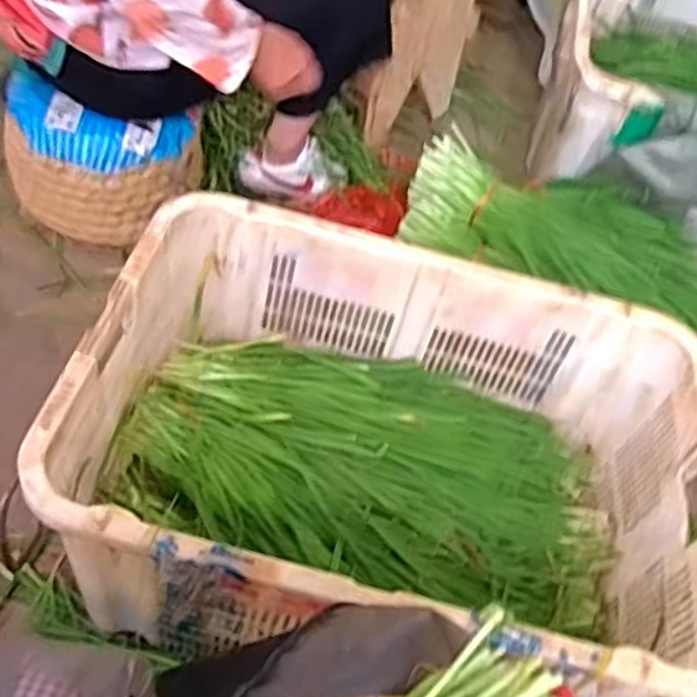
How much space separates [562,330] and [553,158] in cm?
49.2

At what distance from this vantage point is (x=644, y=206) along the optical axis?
52.85 inches

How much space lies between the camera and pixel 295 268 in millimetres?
1018

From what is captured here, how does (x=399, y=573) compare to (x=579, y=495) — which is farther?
(x=579, y=495)

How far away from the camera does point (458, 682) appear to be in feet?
1.35

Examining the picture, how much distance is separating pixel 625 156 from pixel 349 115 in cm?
48.5

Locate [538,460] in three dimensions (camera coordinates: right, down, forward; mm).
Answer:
(258, 153, 1080)

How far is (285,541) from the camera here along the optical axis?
878mm

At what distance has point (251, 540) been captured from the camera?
2.863 ft

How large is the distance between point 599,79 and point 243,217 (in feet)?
2.15

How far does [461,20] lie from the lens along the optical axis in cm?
157.4

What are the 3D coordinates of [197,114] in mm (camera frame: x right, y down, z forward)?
(-247, -380, 1310)

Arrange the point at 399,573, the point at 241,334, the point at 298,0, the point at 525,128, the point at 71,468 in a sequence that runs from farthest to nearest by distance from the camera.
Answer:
the point at 525,128
the point at 298,0
the point at 241,334
the point at 399,573
the point at 71,468

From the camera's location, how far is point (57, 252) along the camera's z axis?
4.310 feet

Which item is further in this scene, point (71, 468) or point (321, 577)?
point (71, 468)

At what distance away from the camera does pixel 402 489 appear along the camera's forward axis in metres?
0.95

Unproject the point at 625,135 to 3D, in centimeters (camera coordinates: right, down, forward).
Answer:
(44.7, -34.1, 132.4)

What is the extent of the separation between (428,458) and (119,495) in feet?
1.25

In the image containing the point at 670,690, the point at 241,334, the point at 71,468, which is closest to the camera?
the point at 670,690

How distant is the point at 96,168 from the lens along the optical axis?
1203 millimetres

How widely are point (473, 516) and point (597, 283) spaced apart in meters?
0.44

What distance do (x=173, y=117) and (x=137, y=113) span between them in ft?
0.19
